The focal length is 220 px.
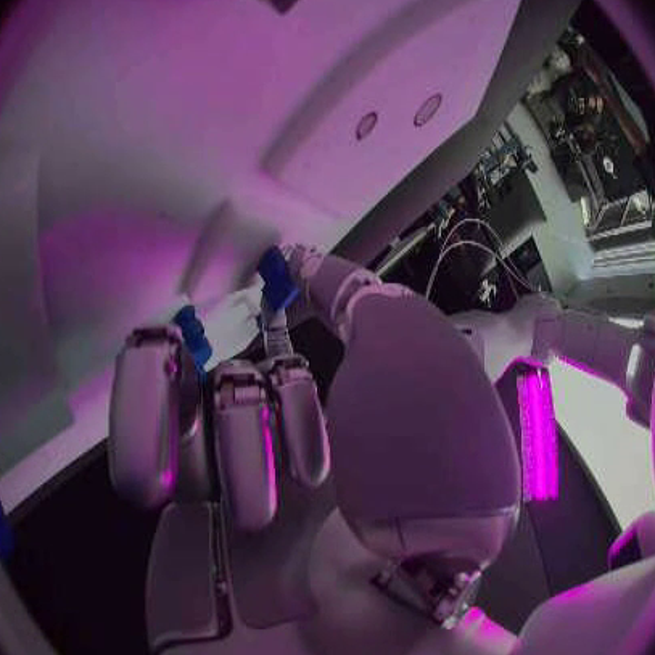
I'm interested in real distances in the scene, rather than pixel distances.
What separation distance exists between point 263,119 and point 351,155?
0.054m

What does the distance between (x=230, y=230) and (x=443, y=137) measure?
18.7 centimetres

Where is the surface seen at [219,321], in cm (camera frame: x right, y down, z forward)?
(-8.9, -0.5, 16.6)

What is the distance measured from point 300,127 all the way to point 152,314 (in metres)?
0.097

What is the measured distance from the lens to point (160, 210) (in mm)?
54

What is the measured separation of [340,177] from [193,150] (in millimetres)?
80

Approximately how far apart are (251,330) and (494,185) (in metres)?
1.519

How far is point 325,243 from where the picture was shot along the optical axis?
192 mm

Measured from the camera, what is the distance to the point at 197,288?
0.095 m

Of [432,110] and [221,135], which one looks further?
[432,110]

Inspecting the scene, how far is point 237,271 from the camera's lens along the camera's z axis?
0.114 m

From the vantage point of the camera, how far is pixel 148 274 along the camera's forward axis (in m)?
0.069

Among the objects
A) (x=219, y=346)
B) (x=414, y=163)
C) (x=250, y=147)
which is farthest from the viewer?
(x=219, y=346)

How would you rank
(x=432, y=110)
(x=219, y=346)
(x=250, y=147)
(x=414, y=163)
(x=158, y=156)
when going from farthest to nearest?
(x=219, y=346) → (x=414, y=163) → (x=432, y=110) → (x=250, y=147) → (x=158, y=156)

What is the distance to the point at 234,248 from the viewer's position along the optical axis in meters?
0.096

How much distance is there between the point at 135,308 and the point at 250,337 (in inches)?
8.49

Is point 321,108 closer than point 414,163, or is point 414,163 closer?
point 321,108

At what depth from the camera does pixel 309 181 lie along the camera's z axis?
93 millimetres

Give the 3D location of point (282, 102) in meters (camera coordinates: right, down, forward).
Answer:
(-0.014, -0.057, 0.054)

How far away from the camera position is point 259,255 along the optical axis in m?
0.119

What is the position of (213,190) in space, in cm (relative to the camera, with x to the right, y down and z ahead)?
(-4.1, -3.9, 6.5)

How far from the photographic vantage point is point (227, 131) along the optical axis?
5.0 centimetres

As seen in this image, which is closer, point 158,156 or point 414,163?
point 158,156
